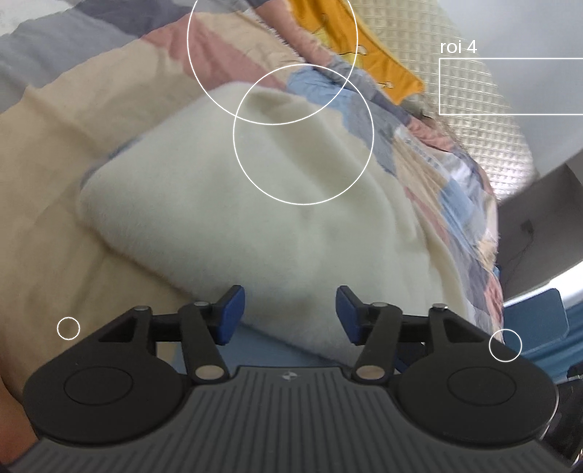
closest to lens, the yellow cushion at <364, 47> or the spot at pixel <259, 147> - the spot at pixel <259, 147>
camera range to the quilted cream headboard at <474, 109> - 98.0 centimeters
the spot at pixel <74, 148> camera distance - 16.8 centimeters
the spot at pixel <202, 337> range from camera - 7.5 centimeters
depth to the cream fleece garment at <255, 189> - 20.3 centimeters
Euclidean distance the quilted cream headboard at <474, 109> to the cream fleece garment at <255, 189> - 128.9 centimeters
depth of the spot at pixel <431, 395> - 4.6 centimeters
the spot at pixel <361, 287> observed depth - 20.0 centimeters
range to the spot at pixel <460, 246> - 72.8 centimeters
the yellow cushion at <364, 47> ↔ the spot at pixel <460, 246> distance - 77.2 centimeters
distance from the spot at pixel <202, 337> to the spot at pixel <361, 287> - 14.9 centimeters
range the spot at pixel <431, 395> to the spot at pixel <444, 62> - 128.9 centimeters
